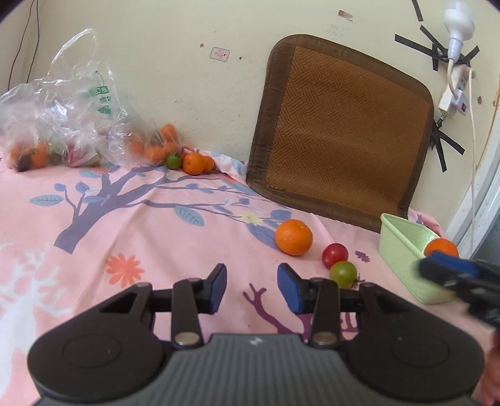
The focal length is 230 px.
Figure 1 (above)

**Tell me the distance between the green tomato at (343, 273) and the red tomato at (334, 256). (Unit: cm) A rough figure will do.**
approximately 3 centimetres

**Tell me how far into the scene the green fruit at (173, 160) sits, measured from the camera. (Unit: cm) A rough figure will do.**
approximately 35 centimetres

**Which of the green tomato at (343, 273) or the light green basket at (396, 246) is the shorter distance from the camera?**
the green tomato

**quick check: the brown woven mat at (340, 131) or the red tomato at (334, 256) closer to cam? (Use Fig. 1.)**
the red tomato

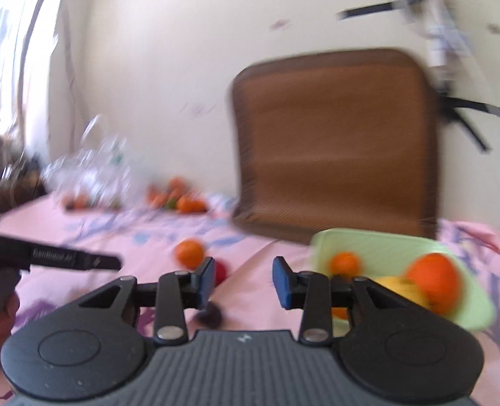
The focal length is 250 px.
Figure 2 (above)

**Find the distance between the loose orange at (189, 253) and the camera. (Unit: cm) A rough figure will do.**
approximately 29 centimetres

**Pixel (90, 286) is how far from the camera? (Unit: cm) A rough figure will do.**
approximately 24 centimetres

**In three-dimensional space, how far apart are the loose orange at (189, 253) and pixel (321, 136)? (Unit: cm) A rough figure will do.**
approximately 28 centimetres

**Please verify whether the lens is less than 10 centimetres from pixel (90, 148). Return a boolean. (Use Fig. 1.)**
false

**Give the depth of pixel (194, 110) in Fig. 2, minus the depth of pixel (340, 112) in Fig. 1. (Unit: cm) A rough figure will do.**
12 centimetres

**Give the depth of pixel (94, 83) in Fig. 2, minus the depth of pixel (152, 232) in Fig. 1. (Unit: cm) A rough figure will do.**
45 centimetres

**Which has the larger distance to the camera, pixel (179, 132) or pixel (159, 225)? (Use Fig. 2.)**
pixel (179, 132)

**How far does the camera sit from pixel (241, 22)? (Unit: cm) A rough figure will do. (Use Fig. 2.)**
approximately 40 centimetres

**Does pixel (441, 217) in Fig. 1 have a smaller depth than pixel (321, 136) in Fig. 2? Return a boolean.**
false

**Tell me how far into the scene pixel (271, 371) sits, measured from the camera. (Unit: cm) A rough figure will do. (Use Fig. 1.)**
approximately 5 centimetres

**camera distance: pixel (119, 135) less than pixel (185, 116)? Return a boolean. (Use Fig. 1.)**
true

